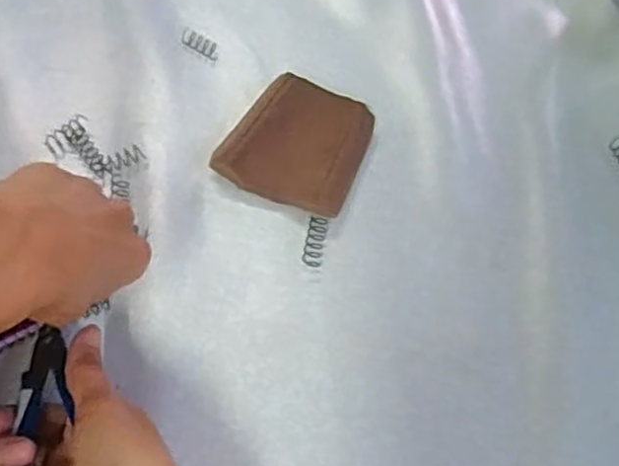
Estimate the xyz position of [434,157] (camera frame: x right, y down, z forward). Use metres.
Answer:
(0.087, -0.052, 0.476)

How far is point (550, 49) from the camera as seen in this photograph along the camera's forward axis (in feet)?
1.74

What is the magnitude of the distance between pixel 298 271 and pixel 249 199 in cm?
6.0

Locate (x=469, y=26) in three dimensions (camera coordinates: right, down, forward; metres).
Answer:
(0.125, -0.160, 0.535)

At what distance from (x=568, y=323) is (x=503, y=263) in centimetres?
5.4

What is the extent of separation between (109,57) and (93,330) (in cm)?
22.9

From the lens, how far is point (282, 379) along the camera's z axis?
40.1 centimetres

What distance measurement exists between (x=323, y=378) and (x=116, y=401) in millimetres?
124

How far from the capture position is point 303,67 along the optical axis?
511 mm

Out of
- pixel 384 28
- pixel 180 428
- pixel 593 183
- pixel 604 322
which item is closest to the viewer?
pixel 180 428

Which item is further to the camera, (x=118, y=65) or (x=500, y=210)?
(x=118, y=65)

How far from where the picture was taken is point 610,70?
1.713 ft

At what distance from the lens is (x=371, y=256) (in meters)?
0.44

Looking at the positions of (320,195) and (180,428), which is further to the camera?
(320,195)

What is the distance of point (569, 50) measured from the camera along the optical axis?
1.736ft

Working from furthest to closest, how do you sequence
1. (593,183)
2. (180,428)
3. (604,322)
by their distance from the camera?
(593,183)
(604,322)
(180,428)

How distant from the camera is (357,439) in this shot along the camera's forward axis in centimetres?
38.6

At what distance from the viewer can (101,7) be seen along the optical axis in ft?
1.74

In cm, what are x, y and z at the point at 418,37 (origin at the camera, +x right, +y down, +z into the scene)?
(8.3, -14.8, 52.4)

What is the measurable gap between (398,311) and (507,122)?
0.554 ft

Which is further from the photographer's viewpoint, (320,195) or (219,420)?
(320,195)

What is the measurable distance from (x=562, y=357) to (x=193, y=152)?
27.3 centimetres

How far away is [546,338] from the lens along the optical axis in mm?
419
